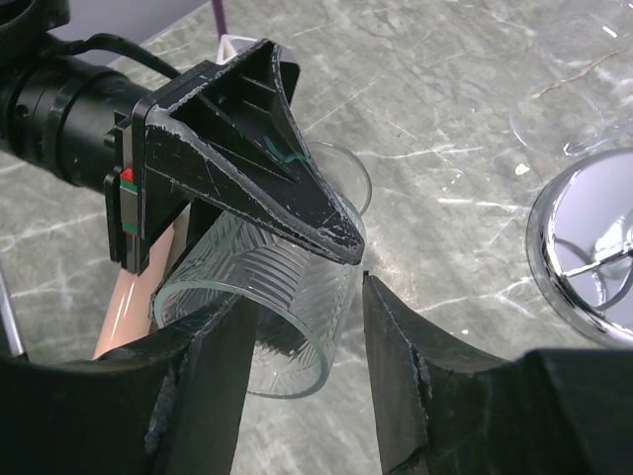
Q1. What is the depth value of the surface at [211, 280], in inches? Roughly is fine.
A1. About 5 in.

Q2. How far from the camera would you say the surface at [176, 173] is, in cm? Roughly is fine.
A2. About 13 cm.

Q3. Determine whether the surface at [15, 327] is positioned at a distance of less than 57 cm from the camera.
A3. Yes.

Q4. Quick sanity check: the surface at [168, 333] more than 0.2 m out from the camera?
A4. No.

